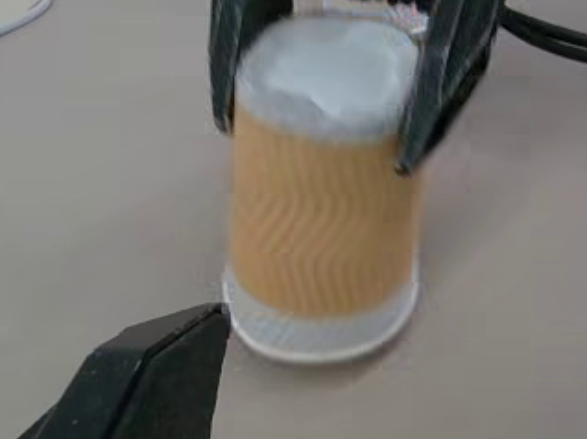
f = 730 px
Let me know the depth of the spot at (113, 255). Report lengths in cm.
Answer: Estimated at 29.5 centimeters.
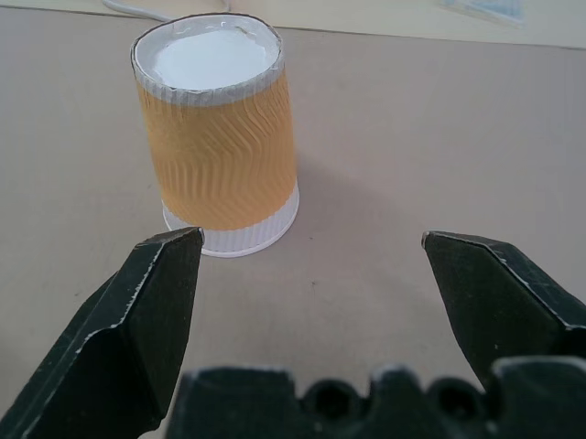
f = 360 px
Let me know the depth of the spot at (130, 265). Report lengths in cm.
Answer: Estimated at 6.8 centimeters.
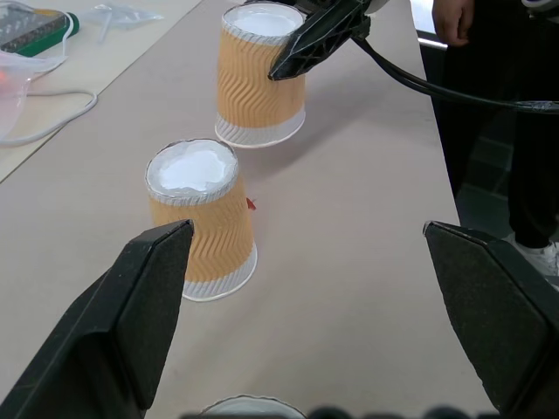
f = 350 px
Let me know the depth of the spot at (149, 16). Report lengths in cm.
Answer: Estimated at 58.9 centimeters.
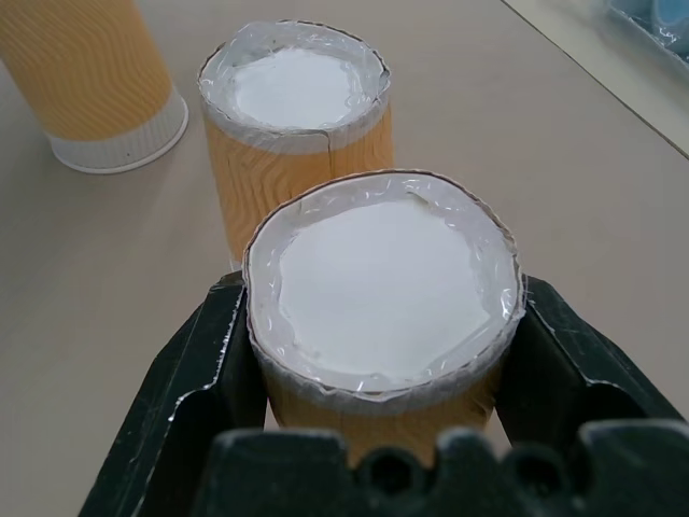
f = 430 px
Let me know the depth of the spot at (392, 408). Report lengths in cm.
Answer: Estimated at 6.4 centimeters.
